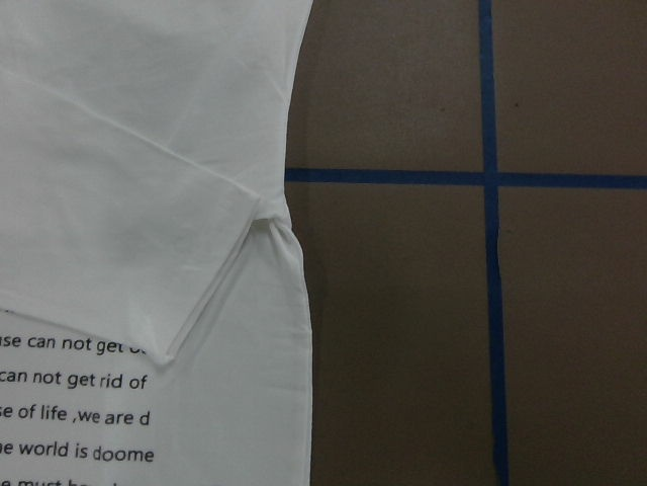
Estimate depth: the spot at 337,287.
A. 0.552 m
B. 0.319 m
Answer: B
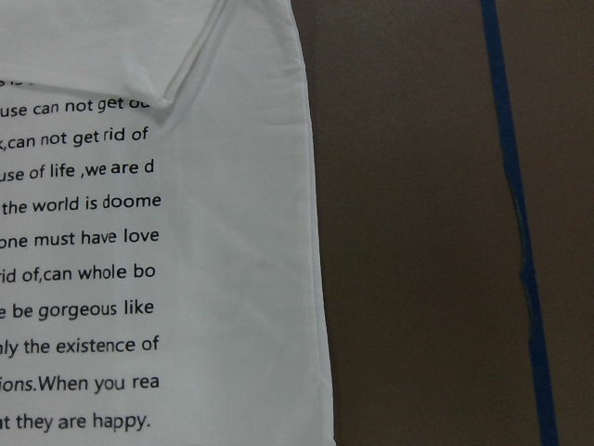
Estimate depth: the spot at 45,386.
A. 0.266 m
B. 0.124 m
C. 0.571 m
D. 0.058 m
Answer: A
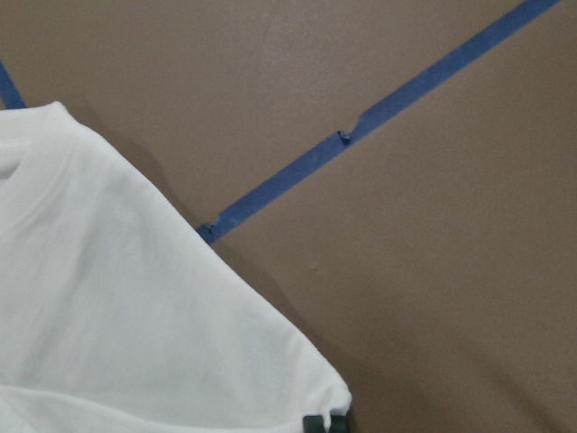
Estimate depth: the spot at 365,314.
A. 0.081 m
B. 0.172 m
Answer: B
